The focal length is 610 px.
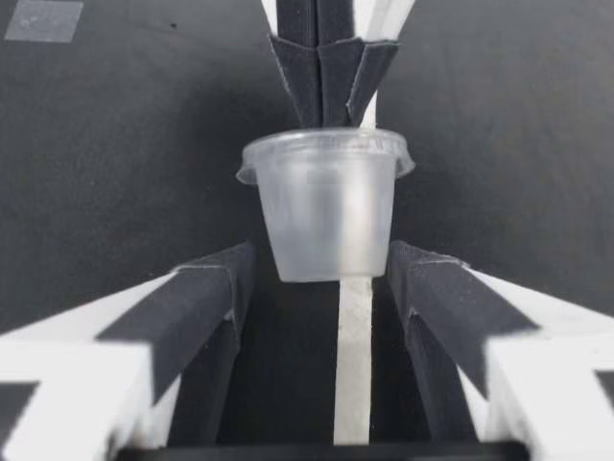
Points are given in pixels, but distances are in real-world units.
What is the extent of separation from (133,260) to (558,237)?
121mm

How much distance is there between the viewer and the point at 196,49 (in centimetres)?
20.2

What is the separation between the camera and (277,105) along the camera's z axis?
0.193 meters

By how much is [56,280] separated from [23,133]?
0.051 m

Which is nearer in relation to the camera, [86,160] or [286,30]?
[286,30]

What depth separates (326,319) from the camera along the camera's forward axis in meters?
0.163

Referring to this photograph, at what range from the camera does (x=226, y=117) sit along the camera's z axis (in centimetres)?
19.1

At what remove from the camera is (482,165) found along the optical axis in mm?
187

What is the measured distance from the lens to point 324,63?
13.5 cm

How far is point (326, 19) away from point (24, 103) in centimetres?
11.2

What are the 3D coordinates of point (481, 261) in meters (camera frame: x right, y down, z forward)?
(0.044, 0.010, 0.173)

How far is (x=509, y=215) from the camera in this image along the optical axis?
0.180 metres

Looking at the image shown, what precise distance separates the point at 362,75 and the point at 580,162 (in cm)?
8.9

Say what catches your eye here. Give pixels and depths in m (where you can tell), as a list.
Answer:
- thin white strip (354,337): 0.162 m
- cup (327,206)

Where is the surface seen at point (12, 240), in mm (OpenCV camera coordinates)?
(-87, 4, 169)

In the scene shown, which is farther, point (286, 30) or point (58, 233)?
point (58, 233)

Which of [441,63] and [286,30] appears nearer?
[286,30]

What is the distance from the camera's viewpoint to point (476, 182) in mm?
184
